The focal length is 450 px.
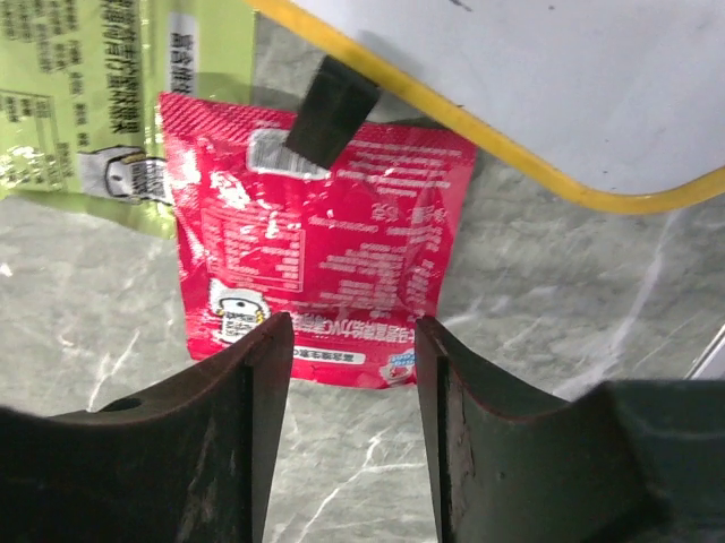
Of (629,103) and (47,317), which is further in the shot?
(47,317)

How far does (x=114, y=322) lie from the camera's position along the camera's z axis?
174 mm

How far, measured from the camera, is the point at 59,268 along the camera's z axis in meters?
0.162

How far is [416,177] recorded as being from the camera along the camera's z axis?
0.413 ft

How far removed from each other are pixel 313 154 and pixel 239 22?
4.1 cm

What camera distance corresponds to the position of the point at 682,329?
15.5 centimetres

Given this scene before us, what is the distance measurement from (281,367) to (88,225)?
8.6 centimetres

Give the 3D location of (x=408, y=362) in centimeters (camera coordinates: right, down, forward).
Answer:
(1.4, 3.5, 16.5)

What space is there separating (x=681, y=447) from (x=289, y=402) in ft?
0.574

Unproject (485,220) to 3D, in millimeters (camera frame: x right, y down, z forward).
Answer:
(36, -15, 138)

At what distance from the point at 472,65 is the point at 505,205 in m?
0.057

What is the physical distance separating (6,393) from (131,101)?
16.6 centimetres

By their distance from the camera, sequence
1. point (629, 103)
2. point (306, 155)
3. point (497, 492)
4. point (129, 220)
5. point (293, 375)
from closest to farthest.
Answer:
point (497, 492)
point (629, 103)
point (306, 155)
point (129, 220)
point (293, 375)

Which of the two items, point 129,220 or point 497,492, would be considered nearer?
point 497,492

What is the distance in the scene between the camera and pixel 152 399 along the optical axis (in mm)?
73

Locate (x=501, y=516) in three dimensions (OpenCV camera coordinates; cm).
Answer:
(1.8, 3.4, 6.1)

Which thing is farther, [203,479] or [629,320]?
[629,320]

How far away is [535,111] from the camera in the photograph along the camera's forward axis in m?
0.091

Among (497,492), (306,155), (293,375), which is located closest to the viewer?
(497,492)

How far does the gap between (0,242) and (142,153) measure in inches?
2.93

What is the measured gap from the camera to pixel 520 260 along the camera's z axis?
0.477ft

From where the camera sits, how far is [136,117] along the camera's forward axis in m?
0.126

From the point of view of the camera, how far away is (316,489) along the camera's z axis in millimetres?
224
